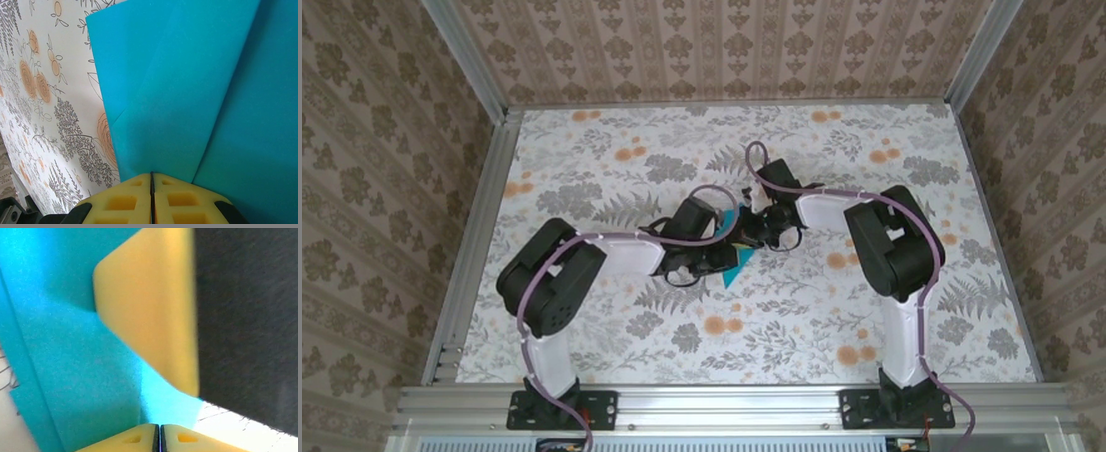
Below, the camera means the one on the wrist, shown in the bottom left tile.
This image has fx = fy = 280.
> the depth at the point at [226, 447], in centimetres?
7.2 cm
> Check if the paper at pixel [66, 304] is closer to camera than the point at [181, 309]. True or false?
False
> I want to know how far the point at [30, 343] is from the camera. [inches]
2.8 in
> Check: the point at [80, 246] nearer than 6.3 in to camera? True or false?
True
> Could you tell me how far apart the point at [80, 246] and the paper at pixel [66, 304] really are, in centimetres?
1.6 cm
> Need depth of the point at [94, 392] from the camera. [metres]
0.084 m
